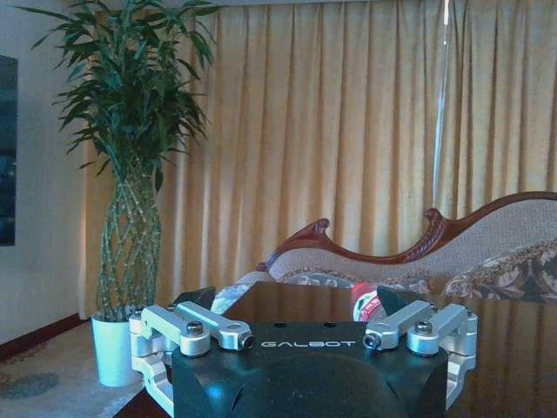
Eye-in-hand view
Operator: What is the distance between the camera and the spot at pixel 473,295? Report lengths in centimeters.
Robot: 143.9 cm
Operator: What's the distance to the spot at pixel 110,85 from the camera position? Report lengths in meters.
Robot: 1.639 m
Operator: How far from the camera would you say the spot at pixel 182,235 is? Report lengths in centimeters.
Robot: 243.0 cm
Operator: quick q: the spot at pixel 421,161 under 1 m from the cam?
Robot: no
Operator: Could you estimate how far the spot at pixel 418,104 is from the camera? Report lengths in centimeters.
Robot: 222.4 cm
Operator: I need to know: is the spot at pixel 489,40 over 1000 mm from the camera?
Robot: yes
